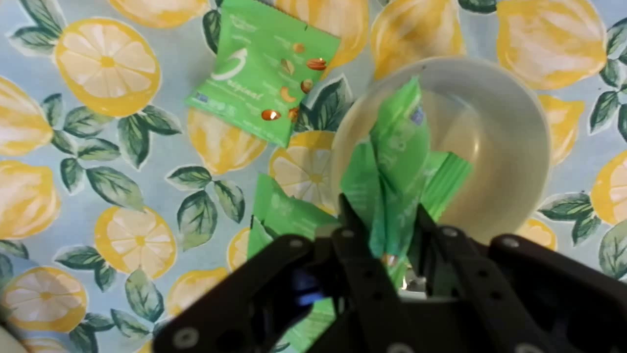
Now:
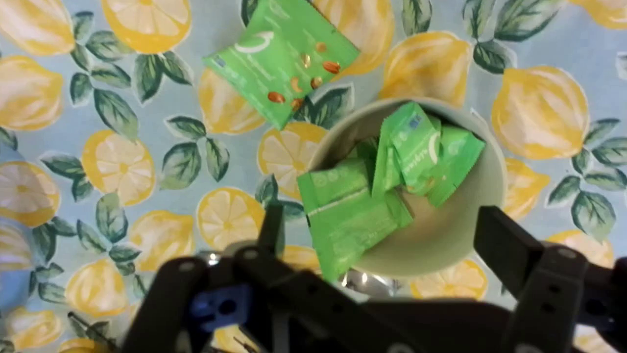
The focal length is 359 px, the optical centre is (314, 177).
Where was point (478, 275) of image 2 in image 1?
[543, 231]
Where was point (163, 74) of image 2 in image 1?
[149, 131]
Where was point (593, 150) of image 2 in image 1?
[620, 57]
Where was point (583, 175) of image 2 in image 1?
[618, 88]
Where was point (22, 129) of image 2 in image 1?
[28, 235]
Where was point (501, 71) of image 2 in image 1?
[494, 8]
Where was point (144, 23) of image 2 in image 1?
[114, 86]
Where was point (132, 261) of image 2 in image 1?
hidden
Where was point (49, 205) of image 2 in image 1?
[77, 303]
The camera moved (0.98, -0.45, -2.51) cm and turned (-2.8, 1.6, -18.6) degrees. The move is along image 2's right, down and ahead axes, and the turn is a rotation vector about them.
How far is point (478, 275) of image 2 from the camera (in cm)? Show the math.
In image 1: (543, 231)
Lens distortion: small
With the camera's turn undone = (543, 231) rotated by (2.8, -1.6, 18.6) degrees = (502, 279)
Parallax in x = 502 − 478 = 24 px
Pixels from centre = 502 − 314 = 188 px
Depth = (focal length × move right − pixels from centre × move ahead) / parallax = (359 × 0.98 − 188 × (-2.51)) / 24 = (351.82 − (-471.88)) / 24 = 823.7 / 24 = 34.3 cm
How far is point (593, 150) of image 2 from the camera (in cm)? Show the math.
In image 1: (620, 57)
Lens distortion: small
With the camera's turn undone = (620, 57) rotated by (2.8, -1.6, 18.6) degrees = (631, 142)
Parallax in x = 631 − 593 = 38 px
Pixels from centre = 631 − 314 = 317 px
Depth = (focal length × move right − pixels from centre × move ahead) / parallax = (359 × 0.98 − 317 × (-2.51)) / 38 = (351.82 − (-795.67)) / 38 = 1147.49 / 38 = 30.2 cm
